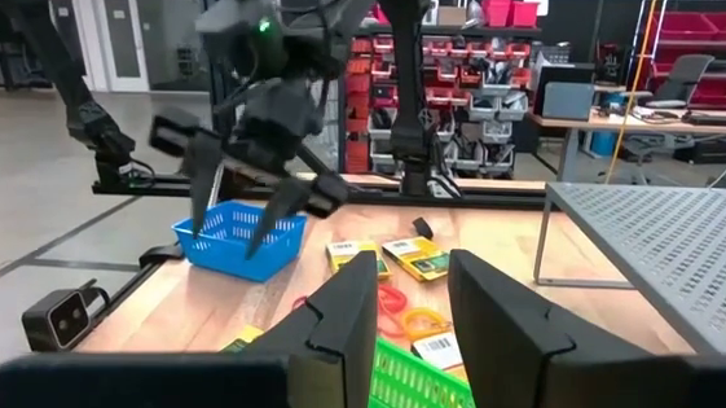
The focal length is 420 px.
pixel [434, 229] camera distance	0.702 metres
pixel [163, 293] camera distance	0.509 metres
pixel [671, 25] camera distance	4.197 metres
